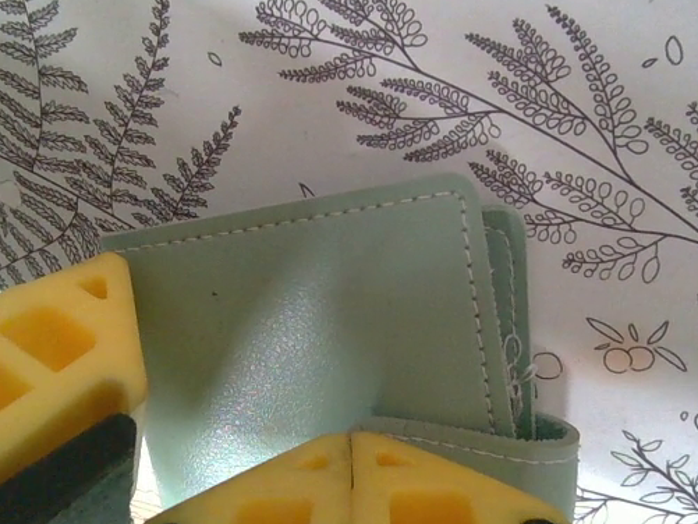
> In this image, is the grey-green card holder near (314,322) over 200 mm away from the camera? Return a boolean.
False
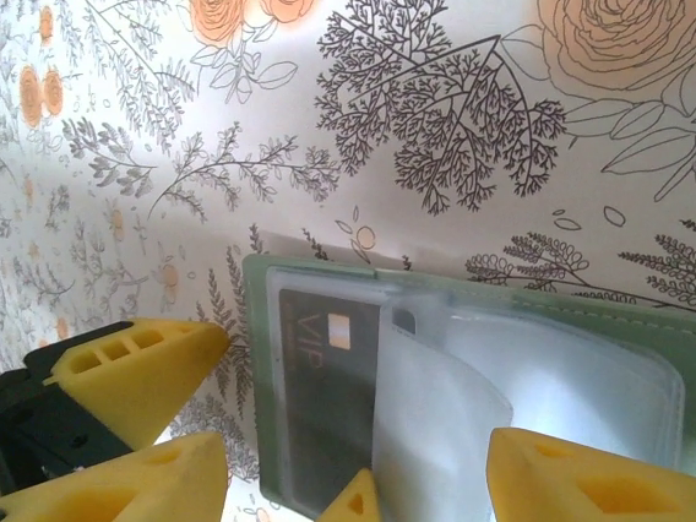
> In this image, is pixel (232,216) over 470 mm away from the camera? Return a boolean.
False
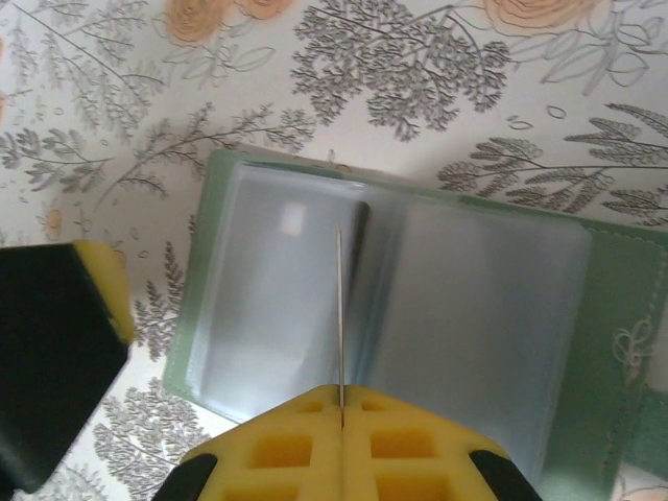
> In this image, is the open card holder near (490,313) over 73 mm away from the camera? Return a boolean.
True
